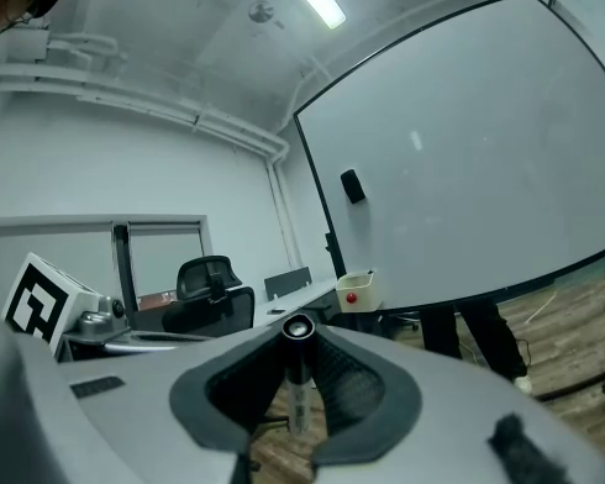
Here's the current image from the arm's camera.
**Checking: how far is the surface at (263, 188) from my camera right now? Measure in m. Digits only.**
2.57

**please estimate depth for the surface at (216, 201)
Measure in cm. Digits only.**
193

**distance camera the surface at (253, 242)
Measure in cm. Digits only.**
218

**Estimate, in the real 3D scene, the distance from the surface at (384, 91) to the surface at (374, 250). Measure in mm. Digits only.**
542

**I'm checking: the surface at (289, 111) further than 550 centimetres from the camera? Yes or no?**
No.

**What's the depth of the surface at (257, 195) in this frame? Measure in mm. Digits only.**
2434

